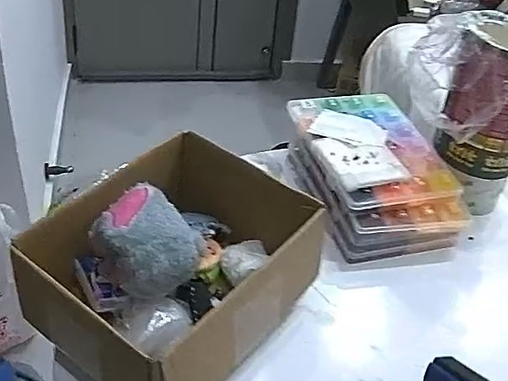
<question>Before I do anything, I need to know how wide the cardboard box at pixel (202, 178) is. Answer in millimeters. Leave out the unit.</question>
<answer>223</answer>
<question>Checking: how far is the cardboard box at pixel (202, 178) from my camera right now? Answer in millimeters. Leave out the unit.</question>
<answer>571</answer>
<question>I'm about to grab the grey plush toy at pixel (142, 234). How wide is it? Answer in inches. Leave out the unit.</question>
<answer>3.0</answer>
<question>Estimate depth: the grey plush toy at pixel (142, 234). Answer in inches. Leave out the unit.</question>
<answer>17.3</answer>
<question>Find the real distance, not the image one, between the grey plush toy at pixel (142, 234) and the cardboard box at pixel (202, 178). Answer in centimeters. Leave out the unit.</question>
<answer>14.5</answer>
